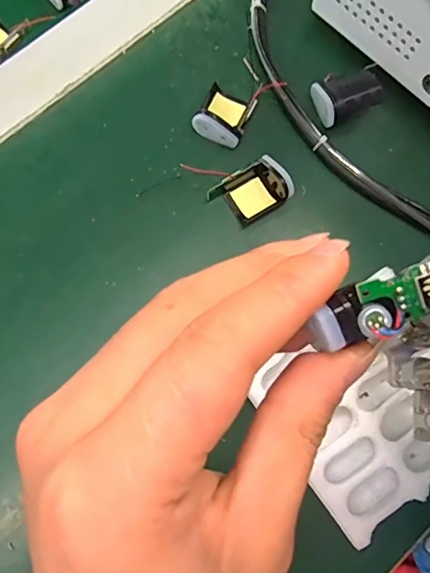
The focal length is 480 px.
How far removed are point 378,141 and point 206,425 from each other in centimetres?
33.4

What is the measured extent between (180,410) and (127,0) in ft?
1.255

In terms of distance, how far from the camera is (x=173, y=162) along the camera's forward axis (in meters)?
0.356

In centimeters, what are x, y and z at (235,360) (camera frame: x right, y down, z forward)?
(0.4, 1.6, 10.4)

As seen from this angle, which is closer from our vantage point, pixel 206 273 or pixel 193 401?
pixel 193 401

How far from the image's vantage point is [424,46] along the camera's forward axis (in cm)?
33.4

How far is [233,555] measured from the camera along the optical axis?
0.356 ft

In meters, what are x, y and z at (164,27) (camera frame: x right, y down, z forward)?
(-0.040, -0.203, 0.379)

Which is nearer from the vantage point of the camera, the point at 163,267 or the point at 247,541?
the point at 247,541

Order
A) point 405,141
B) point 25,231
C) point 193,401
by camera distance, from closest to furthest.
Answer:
point 193,401, point 25,231, point 405,141

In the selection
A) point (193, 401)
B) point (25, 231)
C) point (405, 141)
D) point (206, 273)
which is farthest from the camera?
point (405, 141)

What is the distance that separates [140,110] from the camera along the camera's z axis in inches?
14.32

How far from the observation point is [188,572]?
9.9 centimetres

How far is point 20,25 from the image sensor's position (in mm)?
367

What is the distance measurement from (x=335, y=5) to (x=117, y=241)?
0.235 metres

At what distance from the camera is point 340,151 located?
372 mm

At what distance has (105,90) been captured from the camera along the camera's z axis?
365 mm

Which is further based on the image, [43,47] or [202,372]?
[43,47]

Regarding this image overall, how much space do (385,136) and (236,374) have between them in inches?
12.79

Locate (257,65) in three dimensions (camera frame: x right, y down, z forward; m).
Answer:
(0.032, -0.170, 0.375)

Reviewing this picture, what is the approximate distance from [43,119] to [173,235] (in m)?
0.130

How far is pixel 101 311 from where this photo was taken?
33.0 centimetres

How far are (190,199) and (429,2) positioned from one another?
194 mm
